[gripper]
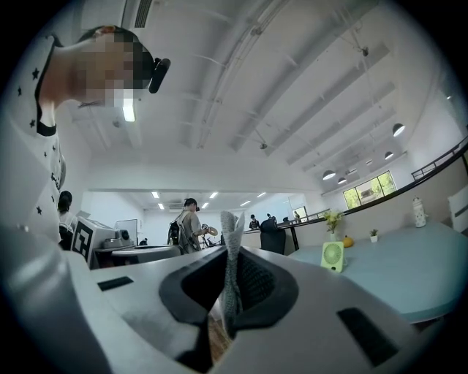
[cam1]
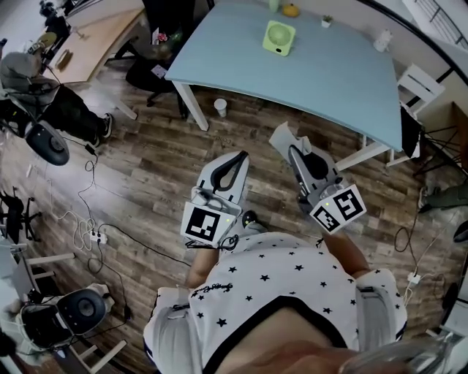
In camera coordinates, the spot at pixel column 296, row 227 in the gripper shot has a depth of 1.10 m.
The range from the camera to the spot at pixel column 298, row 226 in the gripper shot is 1.08 m.
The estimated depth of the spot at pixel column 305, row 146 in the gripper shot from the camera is 3.80 m.
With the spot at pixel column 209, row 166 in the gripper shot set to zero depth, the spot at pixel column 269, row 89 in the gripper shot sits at -1.03 m.
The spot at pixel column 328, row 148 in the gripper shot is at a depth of 3.74 m.
